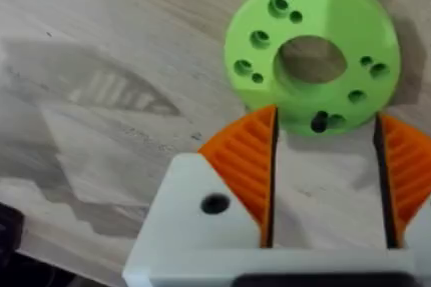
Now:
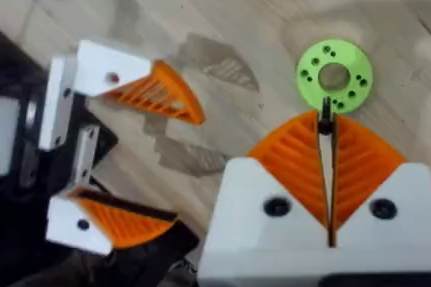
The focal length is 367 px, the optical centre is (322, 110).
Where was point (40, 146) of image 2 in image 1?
out of view
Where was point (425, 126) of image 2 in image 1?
out of view
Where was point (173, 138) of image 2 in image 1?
[91, 201]
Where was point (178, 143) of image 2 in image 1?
[103, 206]
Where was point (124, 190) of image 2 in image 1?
[70, 263]
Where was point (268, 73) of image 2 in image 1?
[182, 81]
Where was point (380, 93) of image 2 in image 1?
[423, 76]
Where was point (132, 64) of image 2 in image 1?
out of view
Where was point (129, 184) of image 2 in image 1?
[75, 257]
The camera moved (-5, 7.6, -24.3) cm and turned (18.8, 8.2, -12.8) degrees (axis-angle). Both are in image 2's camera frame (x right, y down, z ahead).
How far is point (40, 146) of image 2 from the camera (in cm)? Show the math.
Match in image 1: out of view, so can't triangulate
Estimated depth ≈ 26.1 cm
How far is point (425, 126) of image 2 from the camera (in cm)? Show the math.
Match in image 1: out of view, so can't triangulate
Estimated depth ≈ 45.0 cm
